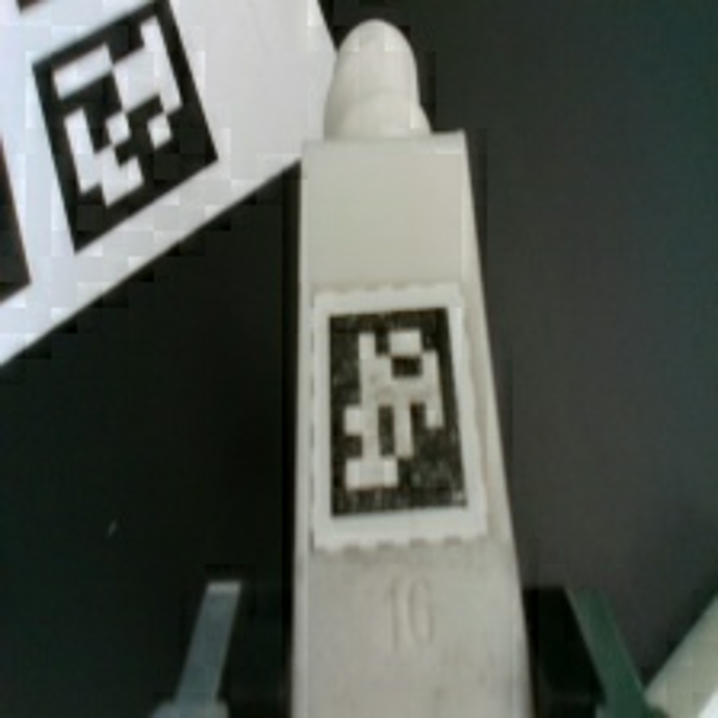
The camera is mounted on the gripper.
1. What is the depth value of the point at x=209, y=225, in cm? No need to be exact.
About 17 cm.
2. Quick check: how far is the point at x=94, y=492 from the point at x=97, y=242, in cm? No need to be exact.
5 cm
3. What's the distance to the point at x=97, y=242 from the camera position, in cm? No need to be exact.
Looks like 16 cm.
